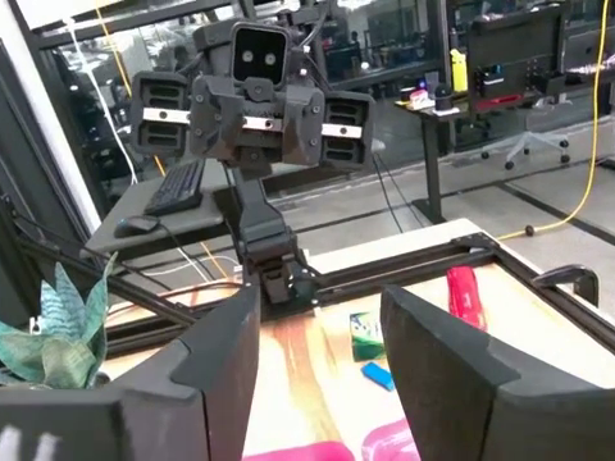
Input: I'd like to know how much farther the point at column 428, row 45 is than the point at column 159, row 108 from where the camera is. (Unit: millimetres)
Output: About 3243 mm.
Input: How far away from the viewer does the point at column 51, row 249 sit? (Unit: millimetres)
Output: About 564 mm.
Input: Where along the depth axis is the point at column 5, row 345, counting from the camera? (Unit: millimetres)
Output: About 387 mm.
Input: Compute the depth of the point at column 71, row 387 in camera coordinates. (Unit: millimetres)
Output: About 448 mm.
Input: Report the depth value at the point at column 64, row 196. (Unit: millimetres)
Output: About 3056 mm.
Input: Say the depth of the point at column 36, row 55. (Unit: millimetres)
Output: About 3004 mm.
